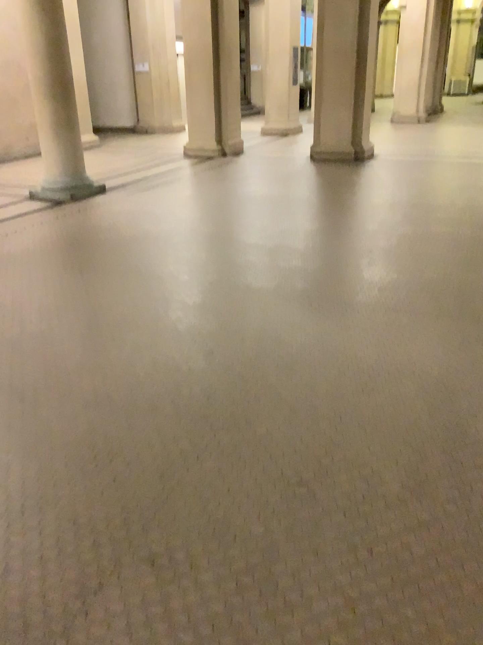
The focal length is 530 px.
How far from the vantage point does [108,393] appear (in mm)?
2711

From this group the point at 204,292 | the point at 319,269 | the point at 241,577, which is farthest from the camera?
the point at 319,269

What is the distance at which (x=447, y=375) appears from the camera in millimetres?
2793

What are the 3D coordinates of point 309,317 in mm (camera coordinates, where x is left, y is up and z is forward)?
(-458, -13, 3547)

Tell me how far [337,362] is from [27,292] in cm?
251

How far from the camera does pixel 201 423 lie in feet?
8.04

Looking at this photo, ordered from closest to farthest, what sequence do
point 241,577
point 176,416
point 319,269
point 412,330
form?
point 241,577
point 176,416
point 412,330
point 319,269

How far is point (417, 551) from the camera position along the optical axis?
1.76 m

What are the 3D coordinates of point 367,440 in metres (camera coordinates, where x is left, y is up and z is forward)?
(-0.55, -0.54, 2.31)

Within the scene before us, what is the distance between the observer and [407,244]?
4.98m

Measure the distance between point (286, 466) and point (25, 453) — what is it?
1.12 m

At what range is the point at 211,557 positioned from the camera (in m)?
1.76

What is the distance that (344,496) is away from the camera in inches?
78.9

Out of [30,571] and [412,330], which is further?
[412,330]

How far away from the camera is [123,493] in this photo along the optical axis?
2047 mm

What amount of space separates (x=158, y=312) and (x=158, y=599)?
7.44ft

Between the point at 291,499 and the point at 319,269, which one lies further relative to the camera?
the point at 319,269

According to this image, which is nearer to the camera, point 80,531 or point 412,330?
point 80,531

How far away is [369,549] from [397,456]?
1.72ft

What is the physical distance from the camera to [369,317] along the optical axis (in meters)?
3.52

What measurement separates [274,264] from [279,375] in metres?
1.91

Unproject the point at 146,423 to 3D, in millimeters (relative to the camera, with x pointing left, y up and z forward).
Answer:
(435, -496, 2461)

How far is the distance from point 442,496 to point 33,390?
2005mm
